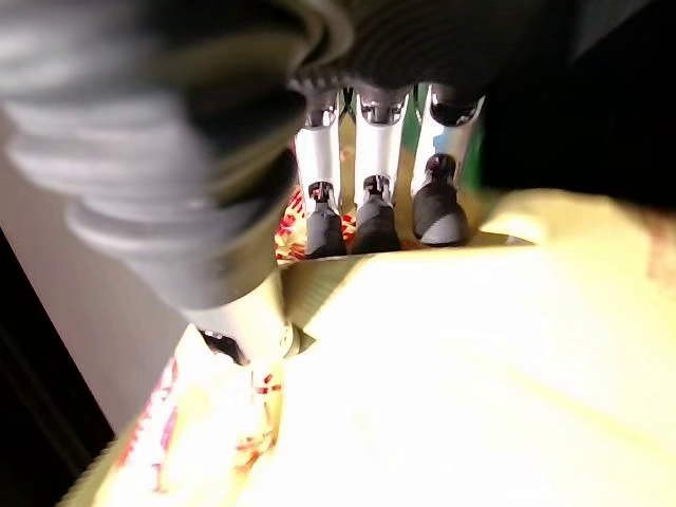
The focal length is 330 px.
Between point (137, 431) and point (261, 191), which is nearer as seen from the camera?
point (261, 191)

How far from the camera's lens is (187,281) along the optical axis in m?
0.070

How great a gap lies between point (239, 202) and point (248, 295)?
2.7 cm

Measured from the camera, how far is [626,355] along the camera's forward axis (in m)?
0.079

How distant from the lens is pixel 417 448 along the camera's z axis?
82 millimetres

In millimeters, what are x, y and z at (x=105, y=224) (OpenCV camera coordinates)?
(-38, -8, 59)

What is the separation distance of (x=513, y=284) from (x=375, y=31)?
0.072 meters

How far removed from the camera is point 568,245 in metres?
0.093

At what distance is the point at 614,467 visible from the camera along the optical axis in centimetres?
7.1

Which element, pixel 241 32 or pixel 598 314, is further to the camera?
pixel 598 314

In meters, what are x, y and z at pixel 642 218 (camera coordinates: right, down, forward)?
(0.093, -0.015, 0.096)

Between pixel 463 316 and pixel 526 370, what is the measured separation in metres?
0.019

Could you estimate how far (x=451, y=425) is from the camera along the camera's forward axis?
82mm

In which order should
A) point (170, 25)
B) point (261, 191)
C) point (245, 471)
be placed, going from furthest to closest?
point (245, 471) > point (261, 191) > point (170, 25)

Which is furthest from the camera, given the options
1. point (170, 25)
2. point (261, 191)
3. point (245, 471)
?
point (245, 471)

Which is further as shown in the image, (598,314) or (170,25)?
(598,314)

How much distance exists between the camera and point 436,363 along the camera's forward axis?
90 millimetres

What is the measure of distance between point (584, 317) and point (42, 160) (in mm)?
117

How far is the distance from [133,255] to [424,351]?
0.074 metres

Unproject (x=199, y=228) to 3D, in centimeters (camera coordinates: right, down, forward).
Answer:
(-2.2, -0.7, 6.1)

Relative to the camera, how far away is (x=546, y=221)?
98 mm

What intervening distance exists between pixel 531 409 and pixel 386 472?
3.8 cm

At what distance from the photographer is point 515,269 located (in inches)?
3.69
